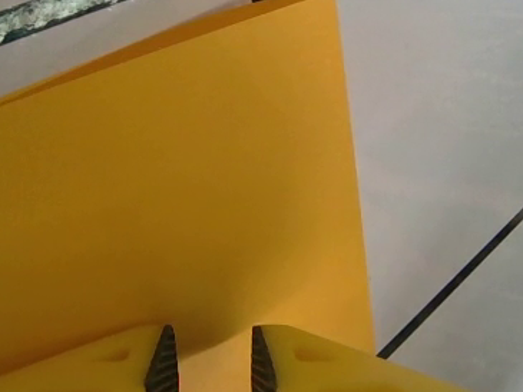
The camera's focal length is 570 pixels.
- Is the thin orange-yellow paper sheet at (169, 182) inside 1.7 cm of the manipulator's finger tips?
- No.
